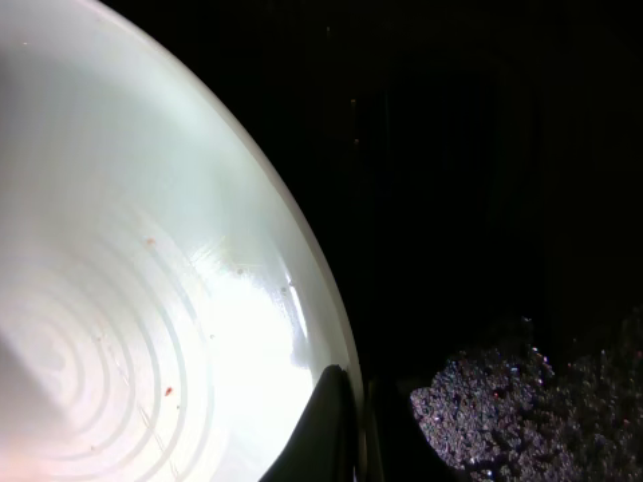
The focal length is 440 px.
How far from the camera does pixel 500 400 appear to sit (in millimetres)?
99

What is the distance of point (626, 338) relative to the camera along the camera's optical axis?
9.0 cm

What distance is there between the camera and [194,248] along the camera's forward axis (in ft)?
0.34

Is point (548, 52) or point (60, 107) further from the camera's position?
point (60, 107)

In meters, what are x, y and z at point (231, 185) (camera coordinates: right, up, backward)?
(-0.020, 0.012, -0.097)

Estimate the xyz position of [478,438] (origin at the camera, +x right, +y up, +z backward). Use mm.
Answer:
(38, -48, -102)

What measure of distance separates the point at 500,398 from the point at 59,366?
0.11 meters

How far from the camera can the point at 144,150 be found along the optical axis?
0.10 meters

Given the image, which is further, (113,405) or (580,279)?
(113,405)

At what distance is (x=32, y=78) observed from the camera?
100mm

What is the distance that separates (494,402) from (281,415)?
51 mm

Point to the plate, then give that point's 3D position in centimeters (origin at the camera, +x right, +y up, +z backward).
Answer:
(79, 268), at (-6.0, -0.7, -11.0)

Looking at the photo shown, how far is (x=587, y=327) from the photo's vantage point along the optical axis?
91 mm

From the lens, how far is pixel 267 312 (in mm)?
102

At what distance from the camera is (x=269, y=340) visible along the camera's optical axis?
0.340 feet

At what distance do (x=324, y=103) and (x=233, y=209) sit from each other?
0.03m
